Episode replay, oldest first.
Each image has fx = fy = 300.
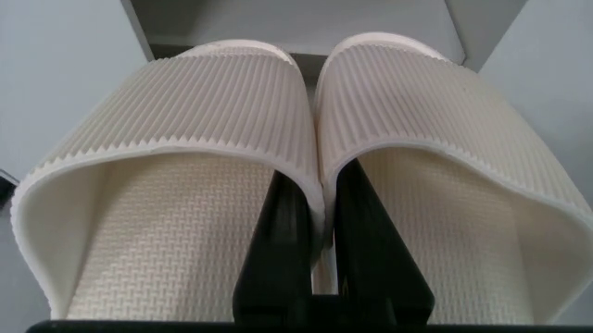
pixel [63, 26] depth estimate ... 20.9cm.
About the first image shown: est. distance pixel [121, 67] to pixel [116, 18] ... 3.9cm.
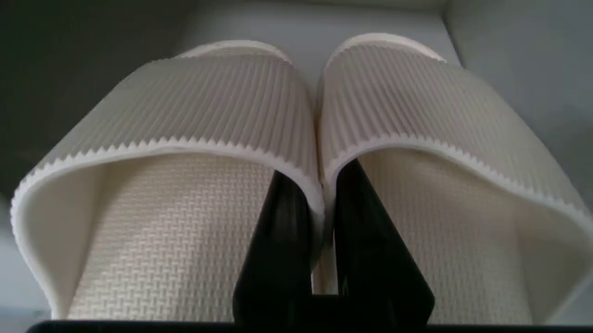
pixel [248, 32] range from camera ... 33.0cm.
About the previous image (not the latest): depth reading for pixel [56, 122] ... 28.3cm.
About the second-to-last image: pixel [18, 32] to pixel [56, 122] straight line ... 9.1cm.
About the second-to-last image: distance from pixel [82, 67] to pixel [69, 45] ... 1.9cm.
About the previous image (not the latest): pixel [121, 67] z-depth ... 23.3cm.
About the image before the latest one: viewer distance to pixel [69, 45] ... 22.1cm.
